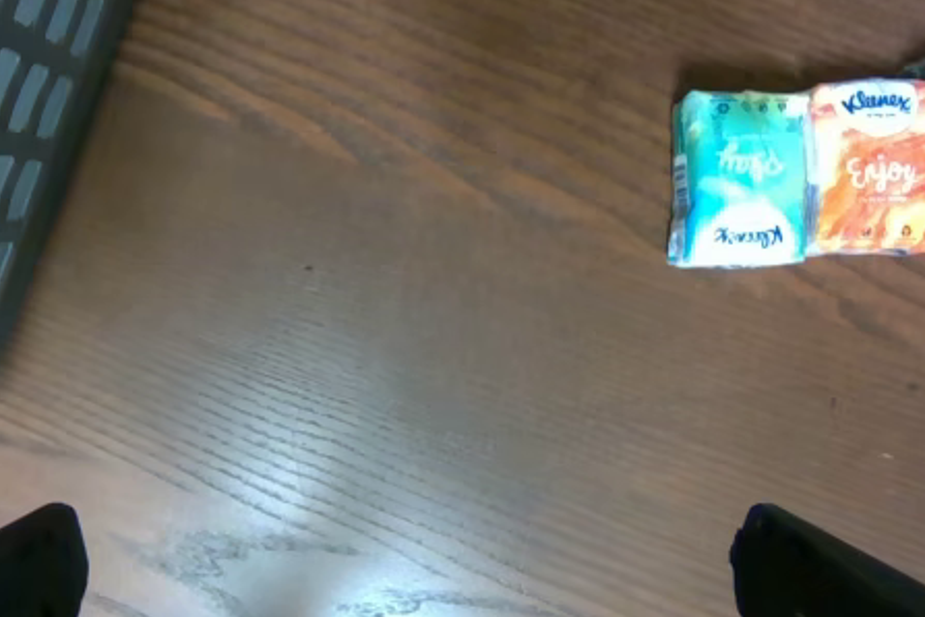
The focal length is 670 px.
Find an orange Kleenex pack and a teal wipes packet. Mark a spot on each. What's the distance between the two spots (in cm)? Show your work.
Orange Kleenex pack: at (874, 116), depth ≈ 28.0 cm
Teal wipes packet: at (739, 131), depth ≈ 28.1 cm
Difference in the image plane ≈ 5.7 cm
Depth difference = 28.1 − 28.0 = 0.1 cm
Distance = √(difference in the image plane² + depth difference²) = √(5.7² + 0.1²) = 5.7 cm
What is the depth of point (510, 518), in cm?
33.3
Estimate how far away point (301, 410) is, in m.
0.332
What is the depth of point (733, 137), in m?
0.282
